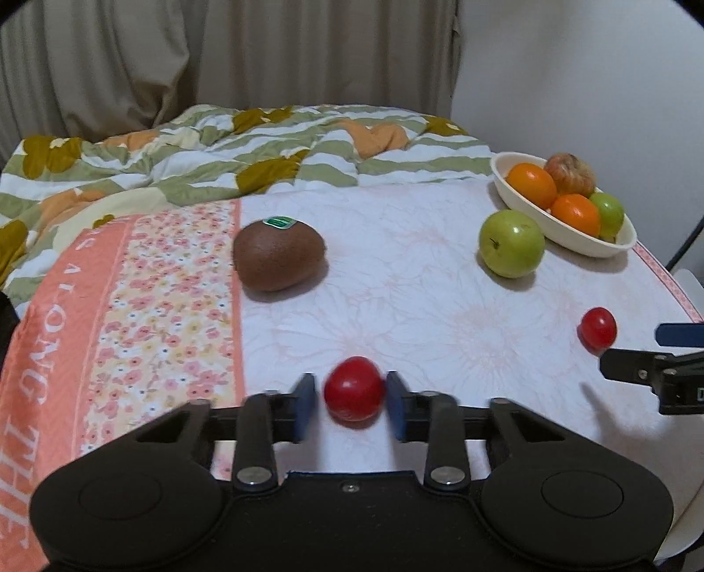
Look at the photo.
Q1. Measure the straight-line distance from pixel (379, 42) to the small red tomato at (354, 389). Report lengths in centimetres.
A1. Just about 147.1 centimetres.

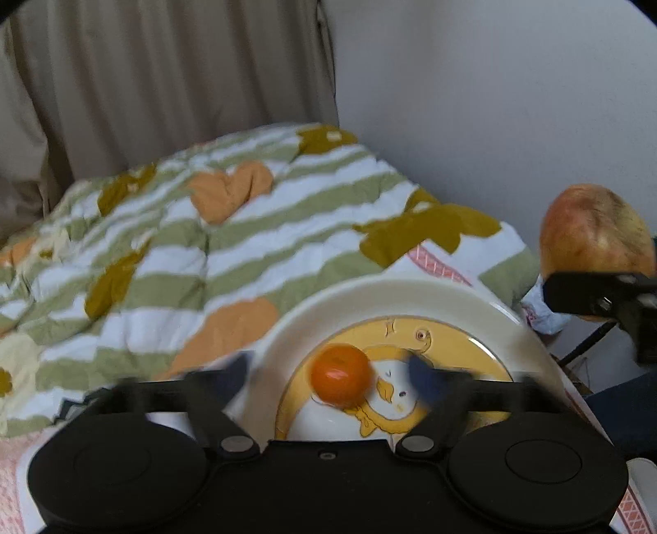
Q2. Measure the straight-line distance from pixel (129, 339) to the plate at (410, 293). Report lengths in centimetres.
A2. Just about 41.2 centimetres.

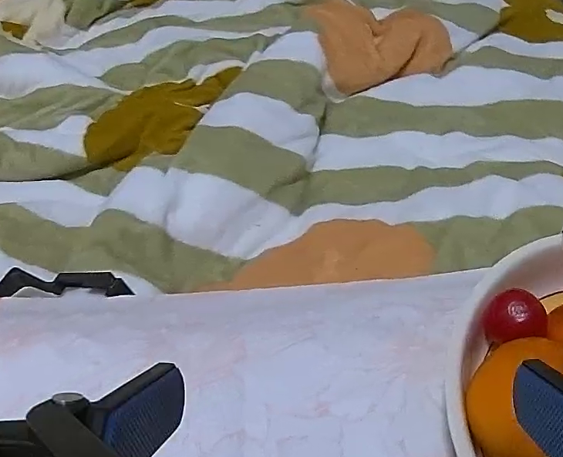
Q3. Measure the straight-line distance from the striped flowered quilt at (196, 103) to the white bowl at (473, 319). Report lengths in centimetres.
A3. Just about 52.3 centimetres.

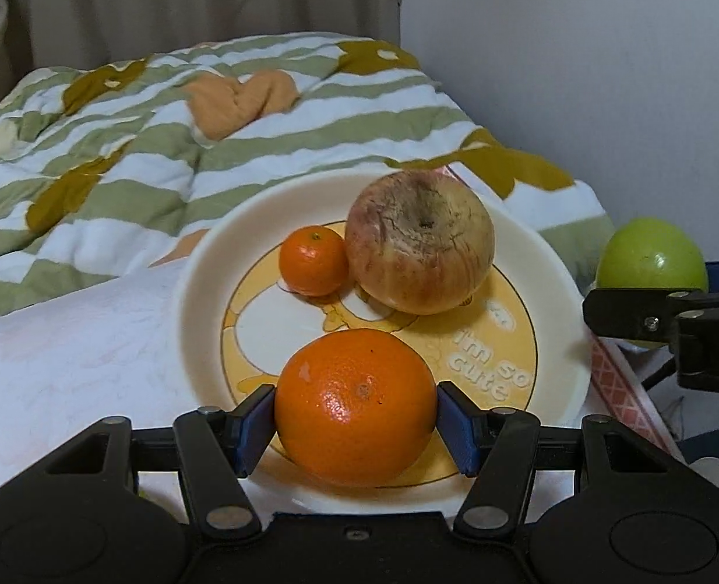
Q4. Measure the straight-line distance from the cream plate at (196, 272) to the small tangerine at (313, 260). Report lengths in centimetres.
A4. Just about 5.8 centimetres.

